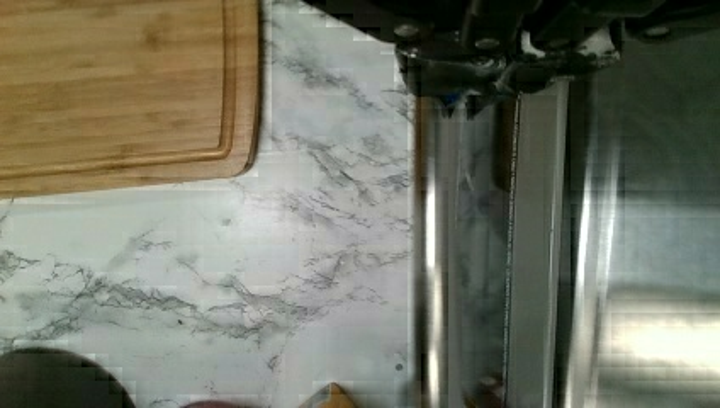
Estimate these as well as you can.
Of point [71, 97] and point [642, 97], point [642, 97] is higher.
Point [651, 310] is 199 mm above the work surface.
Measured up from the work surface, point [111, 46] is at 17 mm.
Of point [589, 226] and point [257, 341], point [257, 341] is lower.
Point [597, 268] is 198 mm above the work surface.
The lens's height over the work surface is 424 mm.
